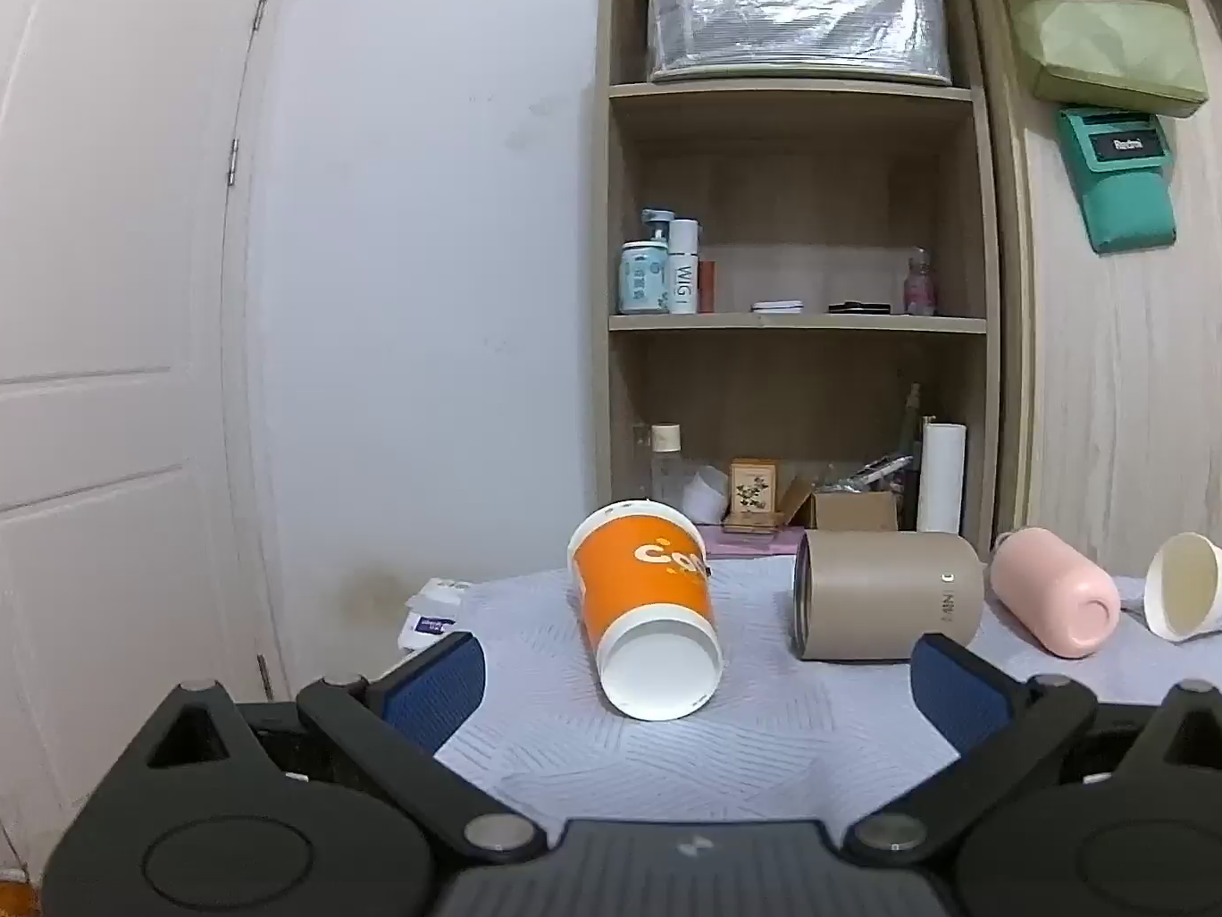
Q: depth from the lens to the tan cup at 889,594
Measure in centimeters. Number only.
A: 34.0
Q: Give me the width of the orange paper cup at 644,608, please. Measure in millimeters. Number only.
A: 67
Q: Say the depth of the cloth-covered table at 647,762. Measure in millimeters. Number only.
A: 270
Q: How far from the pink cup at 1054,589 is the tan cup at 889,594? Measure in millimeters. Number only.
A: 110
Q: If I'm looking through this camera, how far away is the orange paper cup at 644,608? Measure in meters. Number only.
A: 0.308
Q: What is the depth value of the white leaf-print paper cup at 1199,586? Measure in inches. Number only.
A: 13.3
